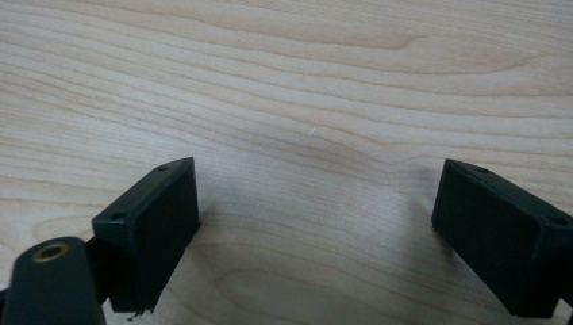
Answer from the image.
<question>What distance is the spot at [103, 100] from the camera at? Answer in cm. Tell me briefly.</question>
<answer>The distance from the camera to the spot at [103, 100] is 12.5 centimetres.</answer>
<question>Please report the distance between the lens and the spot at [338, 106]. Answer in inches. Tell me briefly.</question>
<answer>The spot at [338, 106] appears at a camera distance of 4.8 inches.</answer>
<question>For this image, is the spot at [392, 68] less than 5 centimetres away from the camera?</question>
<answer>no</answer>
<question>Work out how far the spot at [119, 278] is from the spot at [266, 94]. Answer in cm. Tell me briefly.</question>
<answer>A string stretched from the spot at [119, 278] to the spot at [266, 94] would measure 8.8 centimetres.</answer>
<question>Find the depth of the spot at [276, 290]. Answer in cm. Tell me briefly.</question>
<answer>From the lens, the spot at [276, 290] is about 9.2 centimetres away.</answer>
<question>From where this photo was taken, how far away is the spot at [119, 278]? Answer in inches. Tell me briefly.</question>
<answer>The spot at [119, 278] appears at a camera distance of 2.5 inches.</answer>
